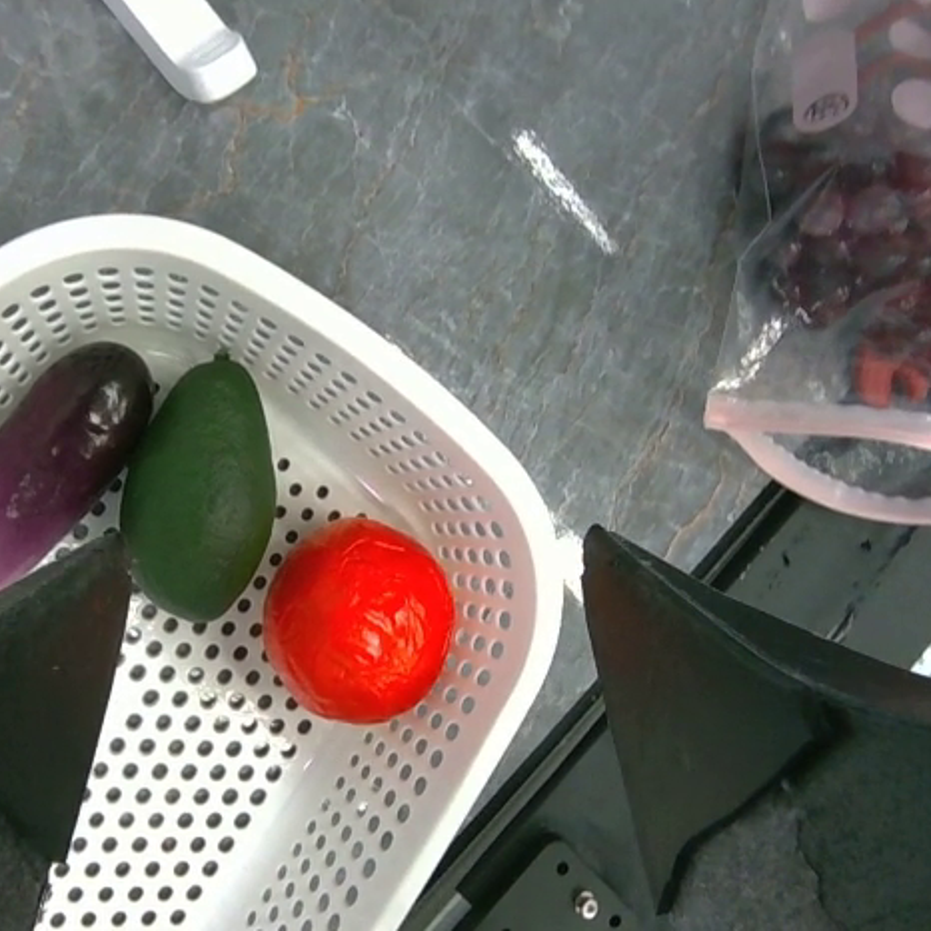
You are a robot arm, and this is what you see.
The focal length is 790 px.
### whats the distance to the small red tomato at [358, 612] from the gripper fingers
140 millimeters

### Measure the gap from the fingertips to the avocado at [198, 506].
141 millimeters

